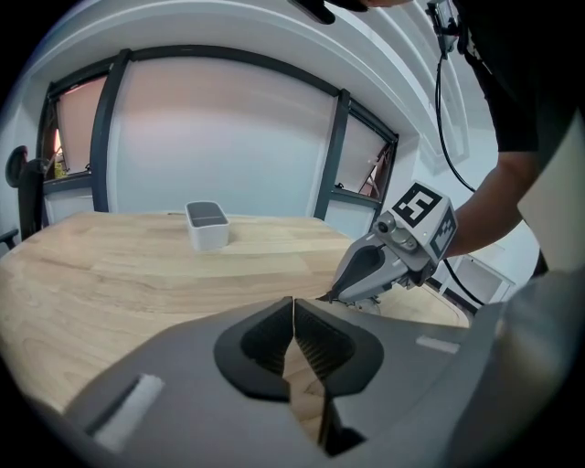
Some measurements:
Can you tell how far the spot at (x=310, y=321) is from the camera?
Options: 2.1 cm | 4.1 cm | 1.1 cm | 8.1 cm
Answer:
8.1 cm
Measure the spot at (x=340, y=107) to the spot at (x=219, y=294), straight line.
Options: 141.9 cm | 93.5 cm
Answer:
141.9 cm
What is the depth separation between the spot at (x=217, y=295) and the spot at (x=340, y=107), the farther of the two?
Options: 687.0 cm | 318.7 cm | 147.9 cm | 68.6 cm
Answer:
68.6 cm
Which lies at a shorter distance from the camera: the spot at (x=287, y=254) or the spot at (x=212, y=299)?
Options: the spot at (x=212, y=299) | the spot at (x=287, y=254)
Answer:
the spot at (x=212, y=299)
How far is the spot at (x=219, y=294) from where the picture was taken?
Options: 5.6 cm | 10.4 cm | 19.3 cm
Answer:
19.3 cm
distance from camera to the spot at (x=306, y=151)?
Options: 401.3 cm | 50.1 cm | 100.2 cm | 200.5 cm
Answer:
100.2 cm
